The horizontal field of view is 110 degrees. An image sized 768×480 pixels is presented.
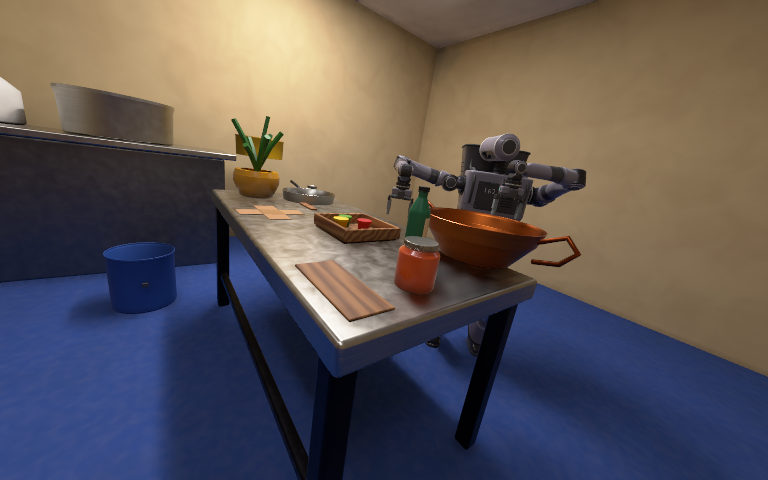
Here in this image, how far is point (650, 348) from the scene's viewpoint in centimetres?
219.2

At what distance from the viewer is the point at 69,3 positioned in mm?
2104

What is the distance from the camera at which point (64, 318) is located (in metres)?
1.55

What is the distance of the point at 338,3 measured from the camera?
324.7 centimetres

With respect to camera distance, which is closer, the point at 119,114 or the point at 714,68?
the point at 119,114

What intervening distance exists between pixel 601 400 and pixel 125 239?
340.3cm

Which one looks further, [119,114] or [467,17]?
[467,17]

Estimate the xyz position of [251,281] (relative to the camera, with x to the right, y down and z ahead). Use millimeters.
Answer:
(-1123, 352, 2288)

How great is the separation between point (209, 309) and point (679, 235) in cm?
384.2

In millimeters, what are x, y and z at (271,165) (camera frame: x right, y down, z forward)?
(-1391, -921, 3336)

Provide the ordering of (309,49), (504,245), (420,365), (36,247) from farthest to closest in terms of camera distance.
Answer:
(309,49), (36,247), (420,365), (504,245)

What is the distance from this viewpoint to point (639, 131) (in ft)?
8.30

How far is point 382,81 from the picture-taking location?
3.90 m

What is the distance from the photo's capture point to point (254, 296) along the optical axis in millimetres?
2068

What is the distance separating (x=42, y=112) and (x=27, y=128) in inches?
33.93

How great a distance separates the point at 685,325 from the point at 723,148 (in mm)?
1495

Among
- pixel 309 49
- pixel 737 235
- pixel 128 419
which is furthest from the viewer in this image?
pixel 309 49

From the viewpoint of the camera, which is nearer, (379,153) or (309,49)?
(309,49)

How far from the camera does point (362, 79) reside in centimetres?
370.9

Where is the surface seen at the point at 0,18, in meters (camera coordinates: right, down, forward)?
(-2.766, -1.598, 1.947)

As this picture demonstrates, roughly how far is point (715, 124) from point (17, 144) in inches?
194.81

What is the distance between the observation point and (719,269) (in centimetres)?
220.0

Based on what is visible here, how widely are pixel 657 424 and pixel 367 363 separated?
6.237 feet
